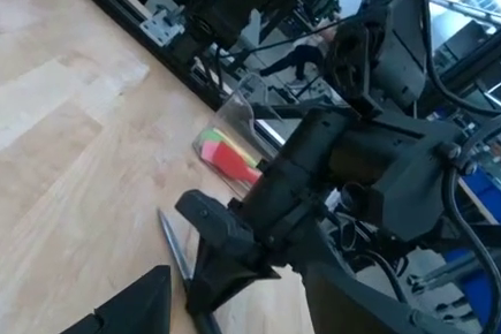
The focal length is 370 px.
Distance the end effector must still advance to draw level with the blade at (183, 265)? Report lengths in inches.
Approximately 9.3 inches.
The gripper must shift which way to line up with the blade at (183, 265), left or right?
Left!
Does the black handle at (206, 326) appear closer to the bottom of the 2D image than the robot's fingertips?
Yes.
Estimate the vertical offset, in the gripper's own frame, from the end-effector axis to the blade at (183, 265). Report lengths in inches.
In the gripper frame, the vertical correction needed to align with the blade at (183, 265) is 4.8 inches down.
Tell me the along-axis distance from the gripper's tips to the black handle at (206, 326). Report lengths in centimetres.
Estimated 17.9 centimetres.
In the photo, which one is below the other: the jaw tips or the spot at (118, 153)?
The jaw tips appear below the spot at (118, 153) in the photo.
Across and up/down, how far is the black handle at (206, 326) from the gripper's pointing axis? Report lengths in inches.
Go 0.2 inches to the left and 6.0 inches down.
